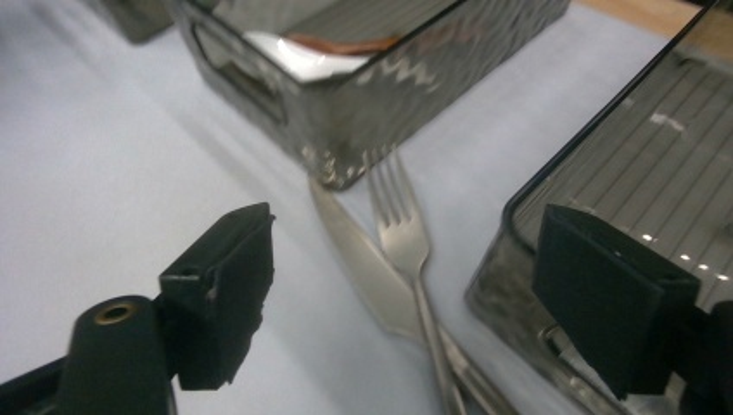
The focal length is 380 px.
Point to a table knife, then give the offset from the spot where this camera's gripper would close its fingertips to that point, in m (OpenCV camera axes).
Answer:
(362, 267), offset (-0.011, 0.021, 0.076)

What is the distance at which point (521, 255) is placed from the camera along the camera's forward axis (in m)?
0.111

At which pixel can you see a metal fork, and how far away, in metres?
(401, 229), 0.199 metres

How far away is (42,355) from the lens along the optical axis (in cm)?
17.4

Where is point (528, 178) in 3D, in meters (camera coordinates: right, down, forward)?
(0.095, -0.017, 0.217)

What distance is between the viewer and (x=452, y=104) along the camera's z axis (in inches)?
9.82

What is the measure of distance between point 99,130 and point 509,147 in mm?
267

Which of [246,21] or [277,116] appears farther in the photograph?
[246,21]

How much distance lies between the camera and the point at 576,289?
79mm

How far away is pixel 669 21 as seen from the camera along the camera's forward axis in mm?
306

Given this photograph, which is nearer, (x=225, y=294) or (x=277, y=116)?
(x=225, y=294)

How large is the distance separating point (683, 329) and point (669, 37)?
0.318m

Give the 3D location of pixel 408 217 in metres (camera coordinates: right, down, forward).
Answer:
(0.023, 0.005, 0.202)

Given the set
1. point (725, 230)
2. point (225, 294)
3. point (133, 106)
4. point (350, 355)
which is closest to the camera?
point (225, 294)

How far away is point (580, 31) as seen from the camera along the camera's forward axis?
28.7 cm

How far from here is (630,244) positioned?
0.073 meters

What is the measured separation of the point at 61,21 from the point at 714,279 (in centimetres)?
48.7

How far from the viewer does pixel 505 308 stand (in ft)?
0.475
